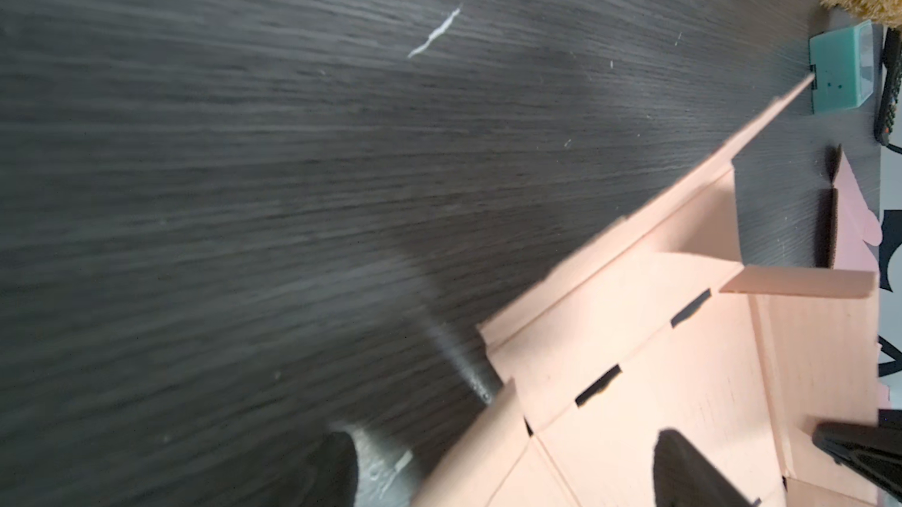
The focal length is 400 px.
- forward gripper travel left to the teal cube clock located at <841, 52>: 28 cm
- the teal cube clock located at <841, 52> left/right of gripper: right
